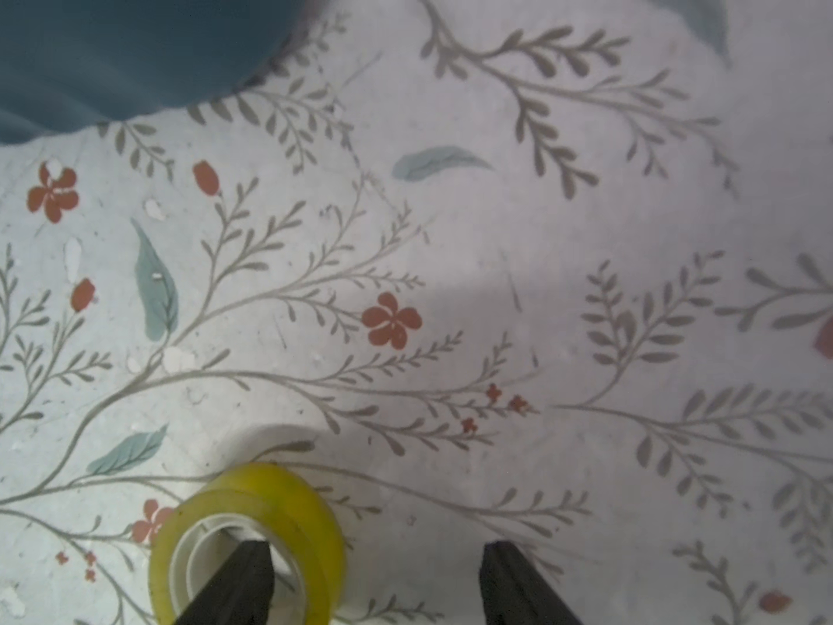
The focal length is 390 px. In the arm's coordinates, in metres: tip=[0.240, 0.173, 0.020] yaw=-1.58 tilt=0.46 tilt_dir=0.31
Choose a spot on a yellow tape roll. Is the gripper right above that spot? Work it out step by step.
Yellow tape roll: at (257, 501)
Where the gripper would land: (382, 543)
Error right in the picture ≈ -0.028 m
Error up in the picture ≈ 0.015 m
Picture right, in the arm's axes = (cos(yaw), sin(yaw)) = (cos(-1.58), sin(-1.58)) = (-0.009, -1.000)
Picture up, in the arm's axes = (-sin(yaw), cos(yaw)) = (1.000, -0.009)
Move = error right × picture right + error up × picture up = -0.028 × (-0.009, -1.000) + 0.015 × (1.000, -0.009) = (0.015, 0.028) m
Goal = tip + move = (0.240, 0.173) + (0.015, 0.028) = (0.255, 0.201) m
Distance to move = √(0.015² + 0.028²) = 0.032 m
Lined up (within 0.02 m)? 0.032 ≥ 0.02, so no
